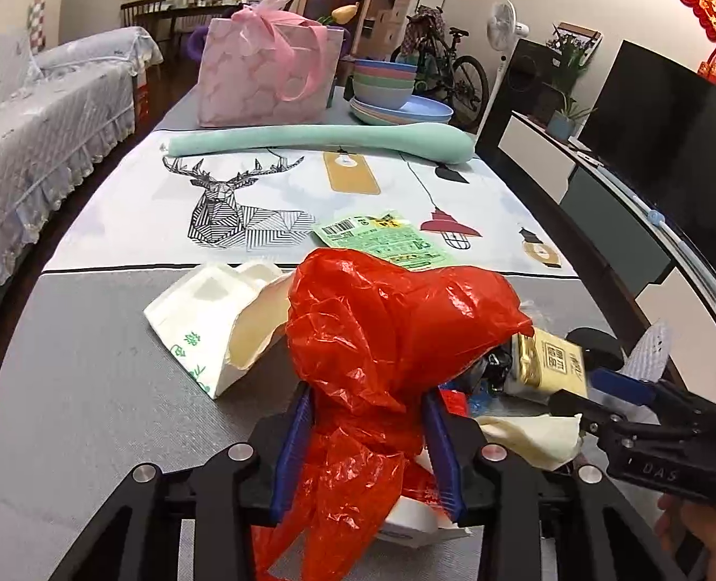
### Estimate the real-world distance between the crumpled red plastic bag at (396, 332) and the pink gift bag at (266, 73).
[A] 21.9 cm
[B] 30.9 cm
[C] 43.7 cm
C

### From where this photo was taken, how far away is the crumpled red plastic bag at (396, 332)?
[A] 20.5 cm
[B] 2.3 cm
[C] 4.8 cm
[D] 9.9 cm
D

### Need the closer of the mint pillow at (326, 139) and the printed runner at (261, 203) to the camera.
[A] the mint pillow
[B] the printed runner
B

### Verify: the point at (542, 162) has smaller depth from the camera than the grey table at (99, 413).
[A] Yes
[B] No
B

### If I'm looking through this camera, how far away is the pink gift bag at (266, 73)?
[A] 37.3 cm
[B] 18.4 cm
A

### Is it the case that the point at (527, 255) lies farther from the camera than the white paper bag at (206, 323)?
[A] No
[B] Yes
B

